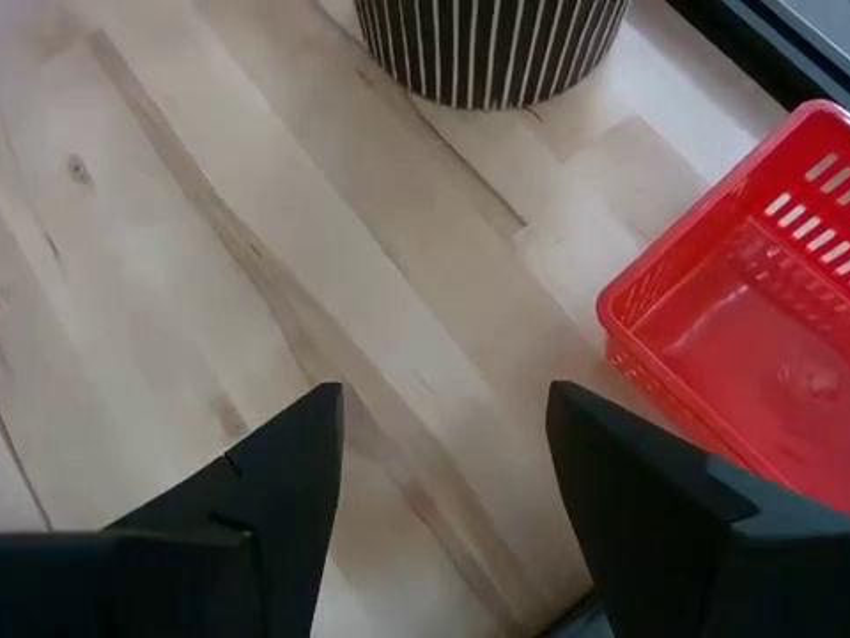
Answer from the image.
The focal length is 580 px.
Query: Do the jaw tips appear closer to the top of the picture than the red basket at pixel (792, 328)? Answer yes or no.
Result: no
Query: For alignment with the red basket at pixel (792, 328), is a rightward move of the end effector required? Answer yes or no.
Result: yes
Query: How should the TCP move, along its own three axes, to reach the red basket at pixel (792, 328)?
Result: right 14.3 cm, down 2.9 cm, forward 11.6 cm
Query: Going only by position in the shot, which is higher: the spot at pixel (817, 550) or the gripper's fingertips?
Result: the gripper's fingertips
